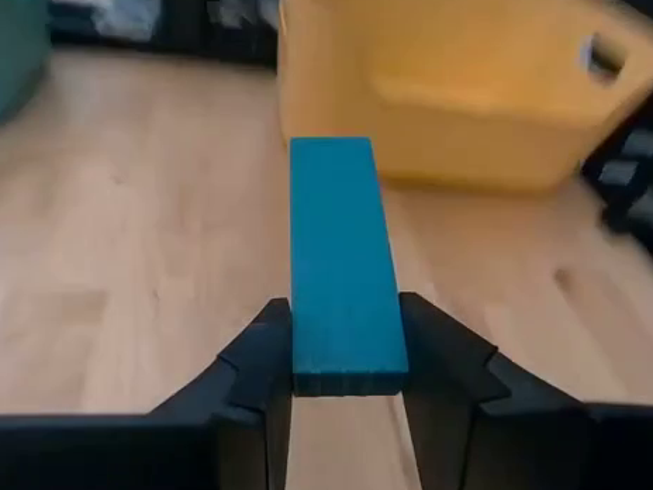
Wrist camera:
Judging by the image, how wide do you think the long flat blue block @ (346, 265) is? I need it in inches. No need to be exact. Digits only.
1

